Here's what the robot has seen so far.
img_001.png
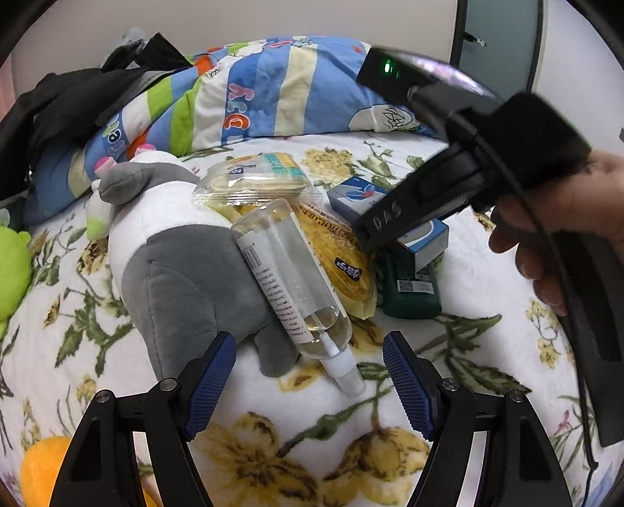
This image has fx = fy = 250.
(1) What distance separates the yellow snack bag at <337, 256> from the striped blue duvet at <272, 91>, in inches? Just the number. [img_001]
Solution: 13.5
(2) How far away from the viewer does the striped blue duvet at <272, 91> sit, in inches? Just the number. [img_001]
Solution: 14.2
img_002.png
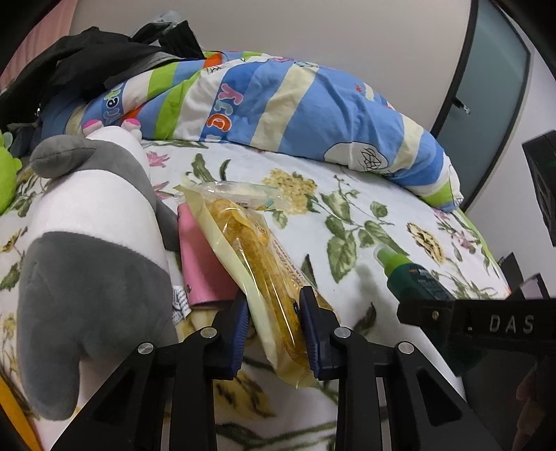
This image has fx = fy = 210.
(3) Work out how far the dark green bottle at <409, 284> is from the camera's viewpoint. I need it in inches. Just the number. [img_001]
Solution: 7.5
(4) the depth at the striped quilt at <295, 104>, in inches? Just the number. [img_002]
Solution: 12.1
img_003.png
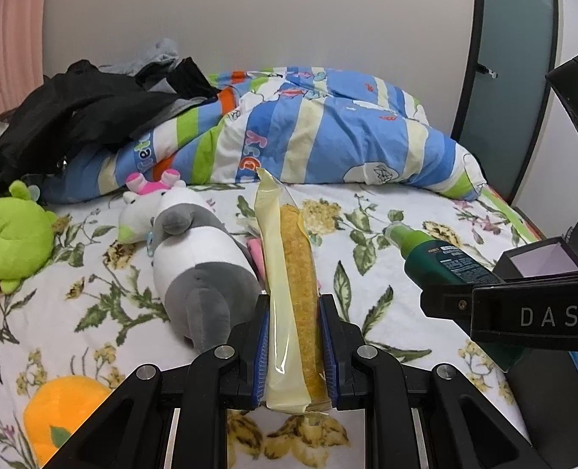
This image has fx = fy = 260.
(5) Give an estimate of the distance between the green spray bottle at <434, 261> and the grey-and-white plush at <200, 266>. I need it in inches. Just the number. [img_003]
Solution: 8.0
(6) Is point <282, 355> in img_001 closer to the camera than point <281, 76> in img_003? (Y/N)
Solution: Y
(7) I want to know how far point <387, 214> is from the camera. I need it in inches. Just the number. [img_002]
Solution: 12.7
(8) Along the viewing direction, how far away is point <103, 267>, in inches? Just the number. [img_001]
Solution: 9.1
